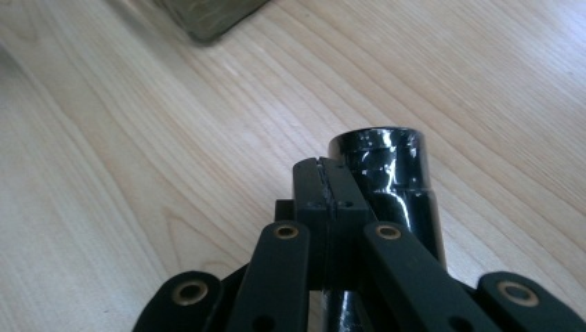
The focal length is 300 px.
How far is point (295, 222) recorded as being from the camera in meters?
0.075

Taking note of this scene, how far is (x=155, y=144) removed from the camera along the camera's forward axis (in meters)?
0.151

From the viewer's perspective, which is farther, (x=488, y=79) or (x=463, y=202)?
(x=488, y=79)

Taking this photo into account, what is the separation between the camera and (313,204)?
0.079 m

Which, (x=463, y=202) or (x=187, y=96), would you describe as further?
(x=187, y=96)

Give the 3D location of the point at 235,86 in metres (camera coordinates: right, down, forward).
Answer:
(-0.030, -0.043, 0.160)

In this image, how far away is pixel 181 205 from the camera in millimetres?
140

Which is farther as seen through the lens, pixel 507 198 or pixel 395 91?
pixel 395 91

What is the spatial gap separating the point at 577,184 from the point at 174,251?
7.18 inches

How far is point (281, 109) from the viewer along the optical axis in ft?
0.505

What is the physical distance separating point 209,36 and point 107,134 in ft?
0.249

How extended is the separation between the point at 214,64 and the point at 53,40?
10.2cm

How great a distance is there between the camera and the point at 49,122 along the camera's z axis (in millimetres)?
159

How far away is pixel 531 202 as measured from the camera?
0.433ft

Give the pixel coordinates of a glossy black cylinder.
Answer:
[387, 181]

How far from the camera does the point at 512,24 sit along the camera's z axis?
6.49 inches

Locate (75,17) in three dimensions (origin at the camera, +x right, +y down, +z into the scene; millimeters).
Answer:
(-133, -92, 183)

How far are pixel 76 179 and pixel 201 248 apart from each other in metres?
0.074
